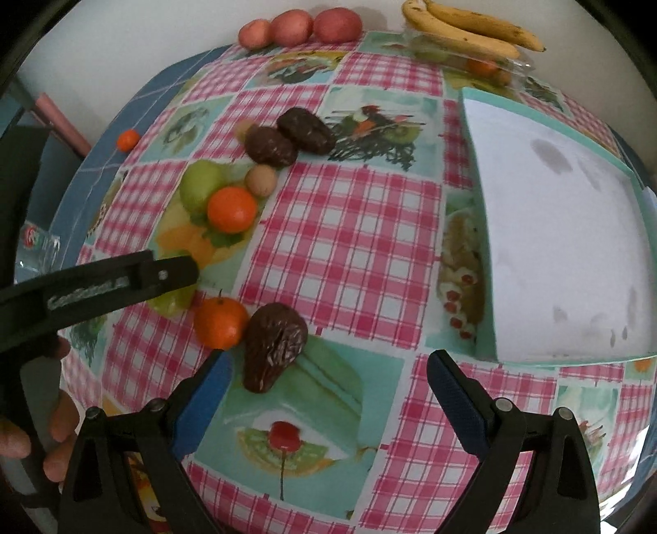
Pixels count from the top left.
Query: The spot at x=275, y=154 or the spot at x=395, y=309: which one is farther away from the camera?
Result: The spot at x=275, y=154.
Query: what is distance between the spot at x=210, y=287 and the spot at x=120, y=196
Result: ~22.1 cm.
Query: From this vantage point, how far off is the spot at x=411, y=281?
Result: ~15.5 cm.
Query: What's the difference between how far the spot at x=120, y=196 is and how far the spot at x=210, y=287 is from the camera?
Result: ~5.8 cm.
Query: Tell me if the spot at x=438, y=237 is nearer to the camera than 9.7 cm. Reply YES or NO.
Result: NO.
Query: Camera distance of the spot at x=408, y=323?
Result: ~14.8 cm.
